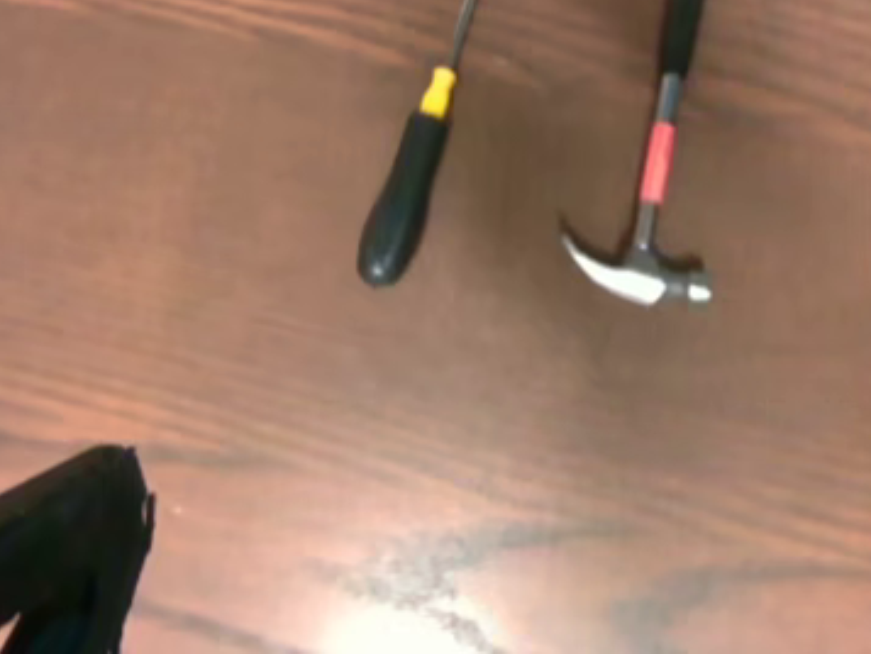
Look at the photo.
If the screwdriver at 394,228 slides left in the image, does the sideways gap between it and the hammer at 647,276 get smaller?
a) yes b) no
b
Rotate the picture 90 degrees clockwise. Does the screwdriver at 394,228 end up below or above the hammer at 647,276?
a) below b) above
b
